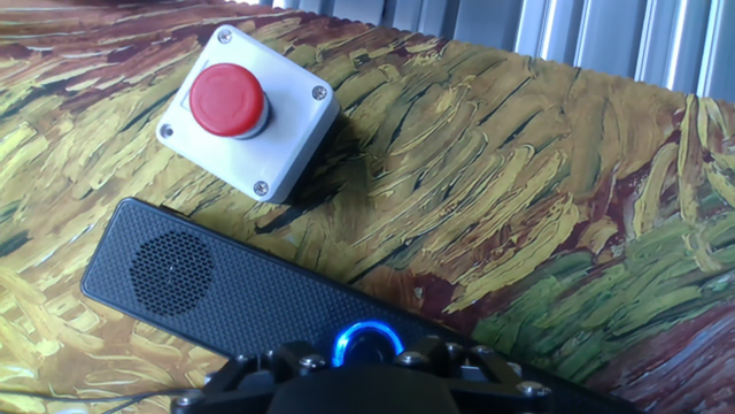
| breadth of the red push button (centimeters) | 3.3 |
| the red push button z distance from camera (centimeters) | 23.7 |
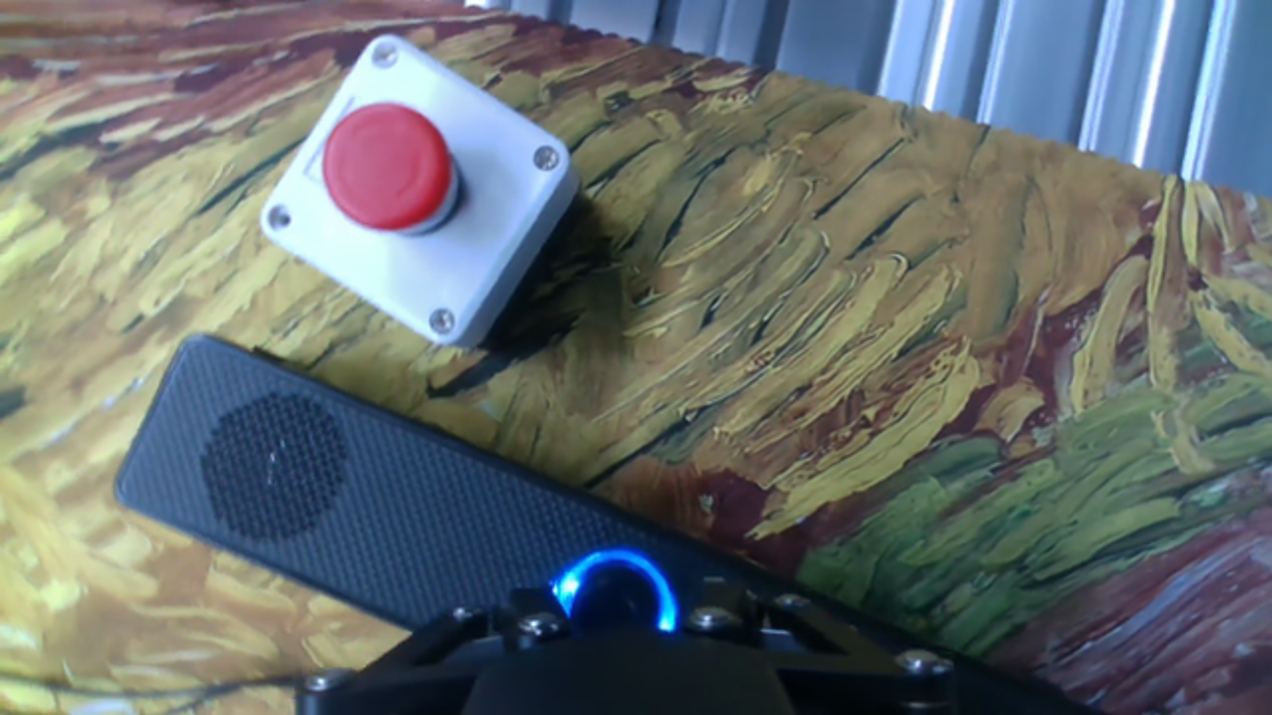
| the red push button z distance from camera (centimeters) | 23.9 |
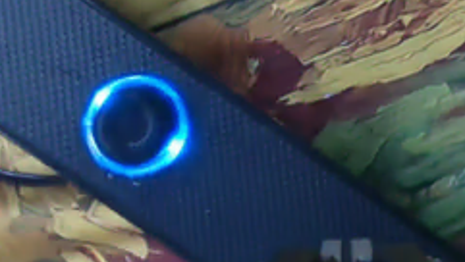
| the blue-lit knob z distance from camera (centimeters) | 31.1 |
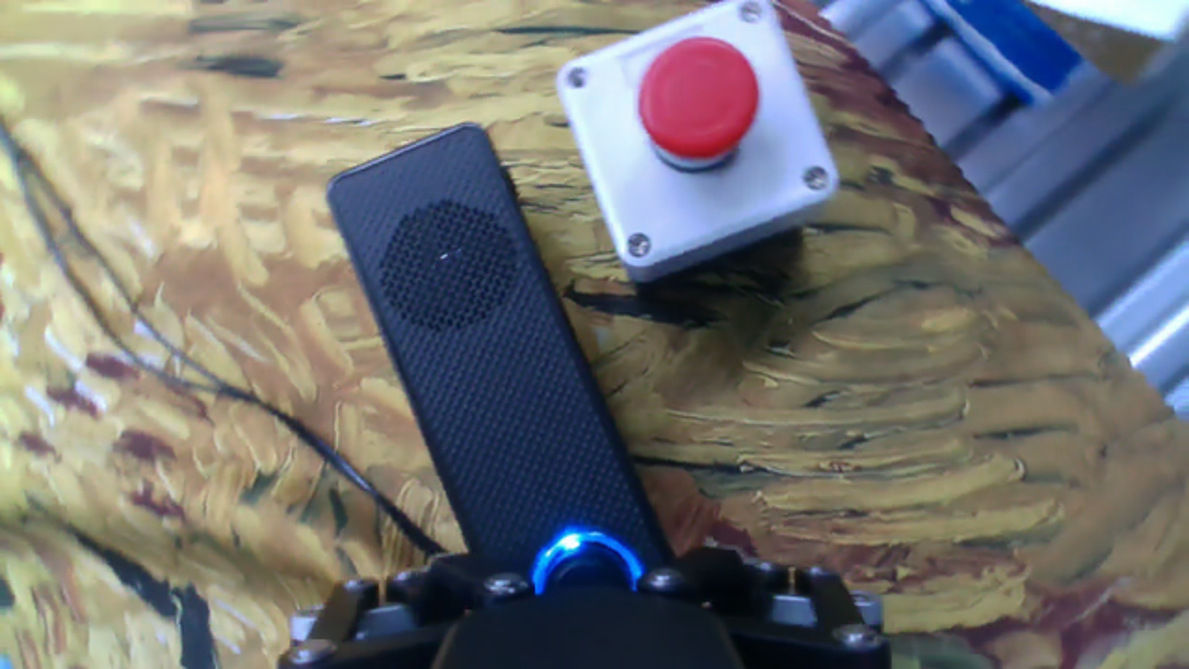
| the speaker located at [506, 398] z distance from camera (centimeters) | 27.1 |
